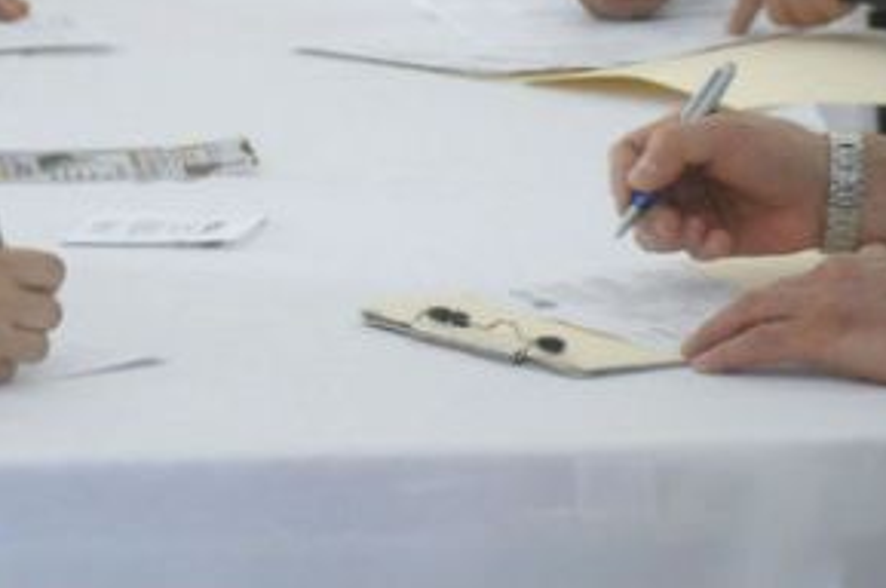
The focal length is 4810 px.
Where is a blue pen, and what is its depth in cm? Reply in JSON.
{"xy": [685, 114], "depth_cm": 267.8}
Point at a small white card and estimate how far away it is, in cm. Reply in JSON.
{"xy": [160, 231], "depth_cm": 263.4}
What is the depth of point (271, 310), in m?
2.50
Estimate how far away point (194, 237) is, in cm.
261.8
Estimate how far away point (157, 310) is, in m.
2.50
